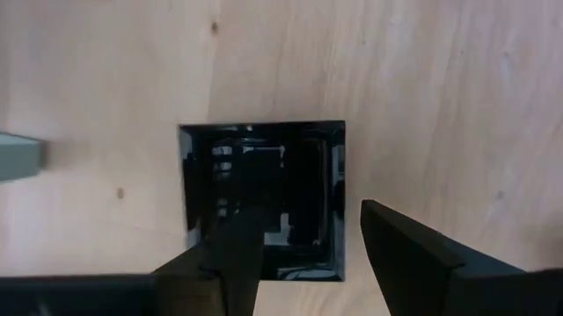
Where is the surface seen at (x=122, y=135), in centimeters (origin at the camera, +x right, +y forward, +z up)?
(-7.3, 12.8, 1.2)

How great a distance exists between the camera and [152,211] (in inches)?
5.17

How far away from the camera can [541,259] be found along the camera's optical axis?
12.1 cm

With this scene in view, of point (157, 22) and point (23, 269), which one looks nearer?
point (157, 22)

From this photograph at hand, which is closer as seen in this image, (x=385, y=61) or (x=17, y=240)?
(x=385, y=61)

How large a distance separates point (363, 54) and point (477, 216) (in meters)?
0.084

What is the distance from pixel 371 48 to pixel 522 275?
0.318 ft

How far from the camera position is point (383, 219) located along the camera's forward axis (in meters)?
0.085

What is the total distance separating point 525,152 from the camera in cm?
11.6

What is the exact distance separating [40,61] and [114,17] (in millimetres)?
40

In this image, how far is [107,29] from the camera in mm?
122

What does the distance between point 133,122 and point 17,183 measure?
0.067 meters

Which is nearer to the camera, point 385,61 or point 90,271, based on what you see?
point 385,61

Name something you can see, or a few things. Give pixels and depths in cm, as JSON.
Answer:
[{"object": "small square black plate", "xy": [262, 197], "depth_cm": 11.6}]

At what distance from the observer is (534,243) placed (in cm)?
12.0

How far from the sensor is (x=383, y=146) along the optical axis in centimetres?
12.0

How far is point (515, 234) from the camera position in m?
0.120

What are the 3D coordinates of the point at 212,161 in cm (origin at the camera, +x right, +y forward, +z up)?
(-2.9, 11.6, 0.0)
